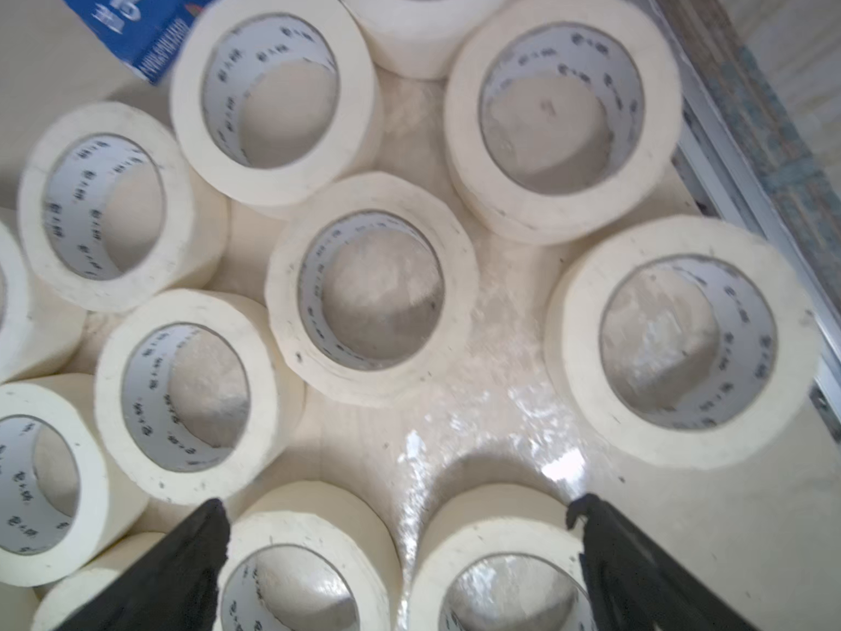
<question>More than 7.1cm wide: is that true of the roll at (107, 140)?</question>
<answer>Yes.</answer>
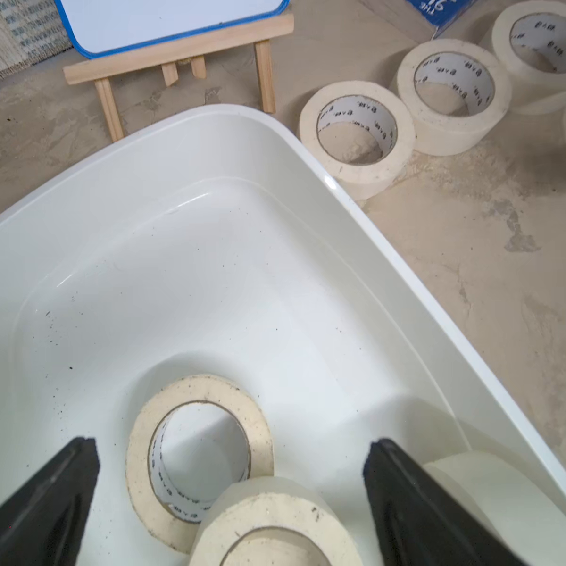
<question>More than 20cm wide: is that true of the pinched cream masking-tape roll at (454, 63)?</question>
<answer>No.</answer>
